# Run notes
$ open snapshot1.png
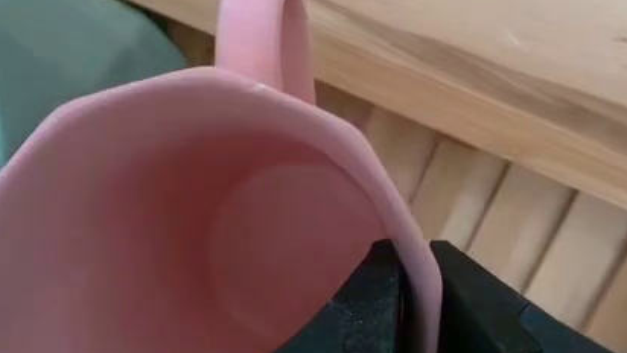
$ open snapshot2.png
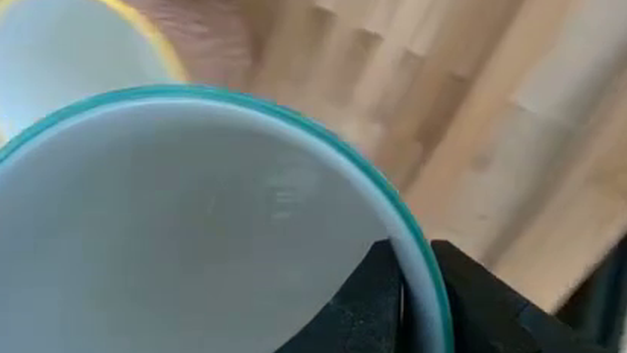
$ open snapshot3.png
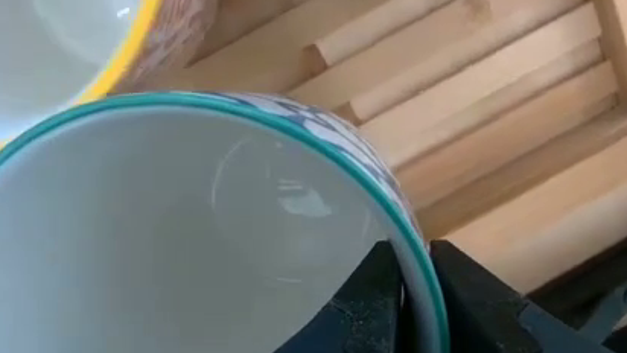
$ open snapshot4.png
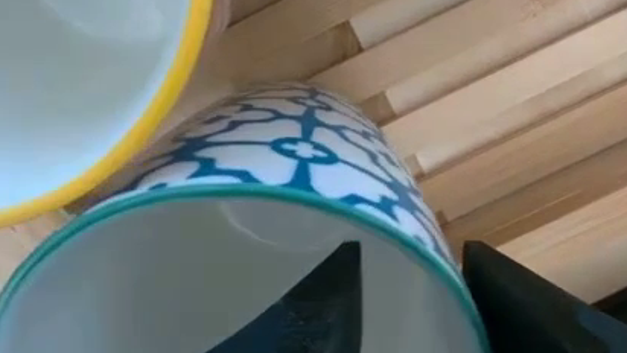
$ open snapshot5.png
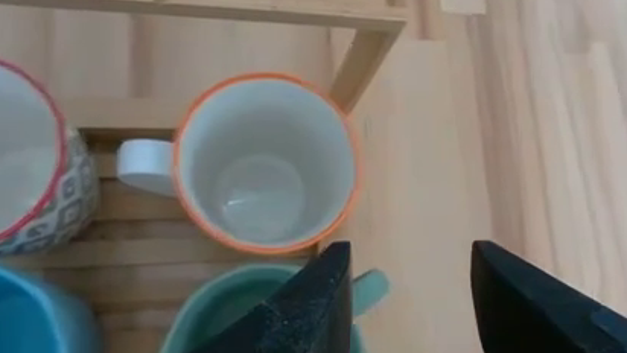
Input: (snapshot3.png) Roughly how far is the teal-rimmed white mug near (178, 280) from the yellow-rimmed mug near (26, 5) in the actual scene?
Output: around 12.4 cm
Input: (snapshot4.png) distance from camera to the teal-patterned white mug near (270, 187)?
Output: around 7.3 cm
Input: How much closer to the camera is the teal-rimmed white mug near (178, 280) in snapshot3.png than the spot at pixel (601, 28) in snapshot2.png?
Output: 10.3 cm
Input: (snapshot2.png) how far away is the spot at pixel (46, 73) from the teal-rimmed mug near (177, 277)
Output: around 10.9 cm
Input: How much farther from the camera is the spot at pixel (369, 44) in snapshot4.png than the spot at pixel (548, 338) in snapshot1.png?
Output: 11.0 cm
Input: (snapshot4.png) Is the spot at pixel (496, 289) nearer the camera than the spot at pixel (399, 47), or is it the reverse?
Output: the spot at pixel (496, 289)
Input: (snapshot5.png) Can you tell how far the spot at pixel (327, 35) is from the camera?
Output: around 37.4 cm
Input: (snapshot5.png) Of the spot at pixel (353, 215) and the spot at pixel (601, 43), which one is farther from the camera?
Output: the spot at pixel (601, 43)
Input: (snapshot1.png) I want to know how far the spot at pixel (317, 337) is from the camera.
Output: around 6.5 cm
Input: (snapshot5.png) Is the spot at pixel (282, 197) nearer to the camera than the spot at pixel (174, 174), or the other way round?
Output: the spot at pixel (174, 174)
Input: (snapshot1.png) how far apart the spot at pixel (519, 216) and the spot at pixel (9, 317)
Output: around 15.7 cm
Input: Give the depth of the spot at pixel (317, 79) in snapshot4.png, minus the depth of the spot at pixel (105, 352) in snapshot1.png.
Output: 5.6 cm
